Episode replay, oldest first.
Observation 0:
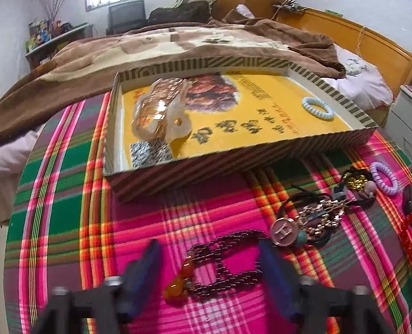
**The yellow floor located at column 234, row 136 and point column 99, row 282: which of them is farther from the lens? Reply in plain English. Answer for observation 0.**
Ranking the yellow floor located at column 234, row 136 and point column 99, row 282 by depth, the farther comes out as the yellow floor located at column 234, row 136.

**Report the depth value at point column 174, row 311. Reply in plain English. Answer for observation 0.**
The estimated depth of point column 174, row 311 from the camera is 0.090 meters.

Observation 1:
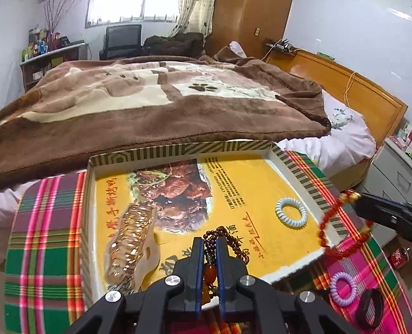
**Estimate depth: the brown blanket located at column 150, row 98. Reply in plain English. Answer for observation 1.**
The scene depth at the brown blanket located at column 150, row 98 is 0.649 meters.

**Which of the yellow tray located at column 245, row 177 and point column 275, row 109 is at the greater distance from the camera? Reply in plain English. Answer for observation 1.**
Of the yellow tray located at column 245, row 177 and point column 275, row 109, the one sitting further away is point column 275, row 109.

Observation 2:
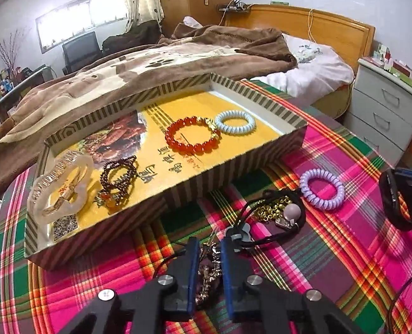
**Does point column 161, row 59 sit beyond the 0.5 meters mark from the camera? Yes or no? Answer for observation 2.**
yes

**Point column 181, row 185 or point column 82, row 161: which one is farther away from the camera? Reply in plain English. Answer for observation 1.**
Of point column 181, row 185 and point column 82, row 161, the camera is farther from point column 82, row 161.

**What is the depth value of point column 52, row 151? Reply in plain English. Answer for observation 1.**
The estimated depth of point column 52, row 151 from the camera is 0.340 meters.

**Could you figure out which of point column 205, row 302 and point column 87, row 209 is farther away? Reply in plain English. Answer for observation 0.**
Between point column 87, row 209 and point column 205, row 302, the one that lies farther from the camera is point column 87, row 209.

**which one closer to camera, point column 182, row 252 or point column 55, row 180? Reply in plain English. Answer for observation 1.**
Between point column 182, row 252 and point column 55, row 180, the lens is nearest to point column 182, row 252.

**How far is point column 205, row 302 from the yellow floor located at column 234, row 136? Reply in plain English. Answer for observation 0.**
As the crow flies, point column 205, row 302 to the yellow floor located at column 234, row 136 is 0.153 meters.

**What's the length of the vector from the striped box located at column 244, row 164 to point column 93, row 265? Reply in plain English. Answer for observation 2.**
The distance from the striped box located at column 244, row 164 to point column 93, row 265 is 0.166 meters.

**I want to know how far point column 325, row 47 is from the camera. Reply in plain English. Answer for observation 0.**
Judging by eye, point column 325, row 47 is 0.830 meters from the camera.

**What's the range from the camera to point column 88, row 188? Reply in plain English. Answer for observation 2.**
The camera's distance to point column 88, row 188 comes out to 0.194 meters.

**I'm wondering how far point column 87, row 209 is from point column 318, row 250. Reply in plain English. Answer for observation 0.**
The Euclidean distance from point column 318, row 250 to point column 87, row 209 measures 0.186 meters.

